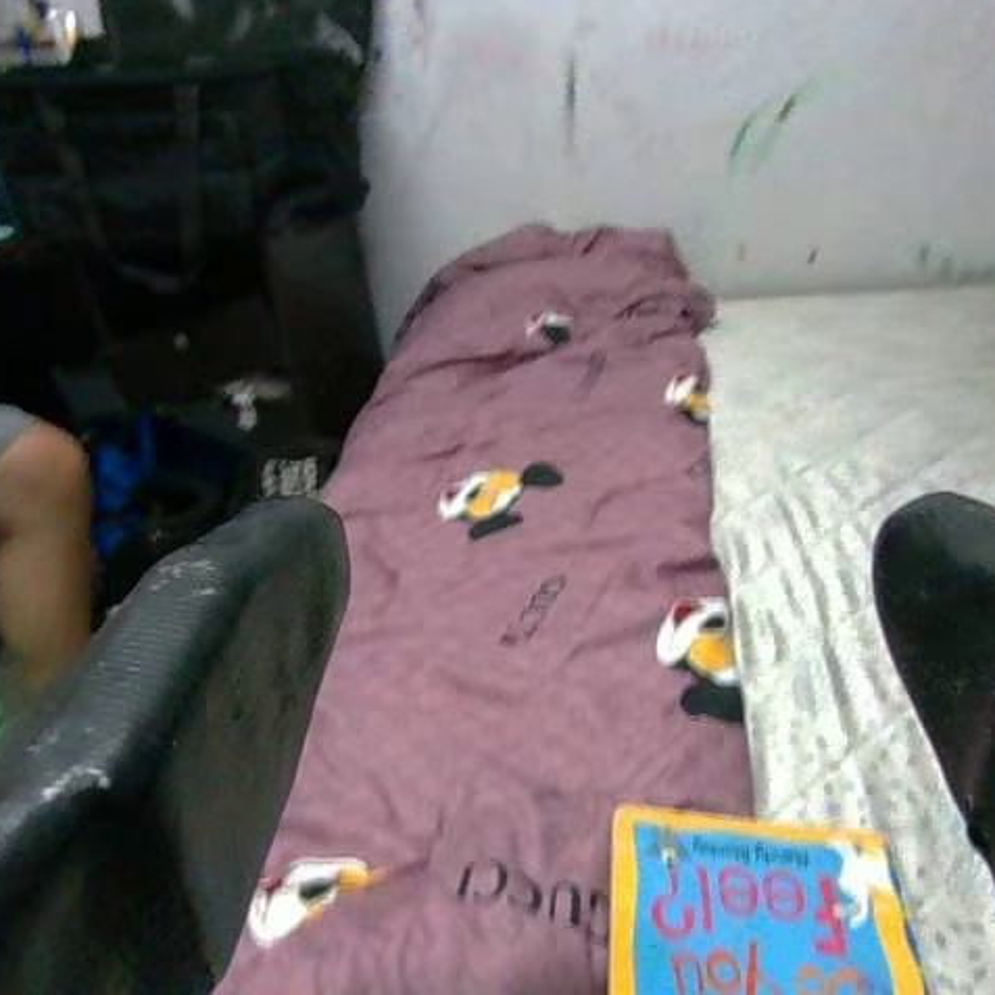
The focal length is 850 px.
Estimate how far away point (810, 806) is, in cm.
52.3
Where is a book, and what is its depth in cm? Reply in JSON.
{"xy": [758, 908], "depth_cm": 43.8}
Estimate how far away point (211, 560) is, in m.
0.077
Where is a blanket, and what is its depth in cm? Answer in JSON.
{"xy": [516, 537], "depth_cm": 80.1}
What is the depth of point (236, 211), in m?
1.052
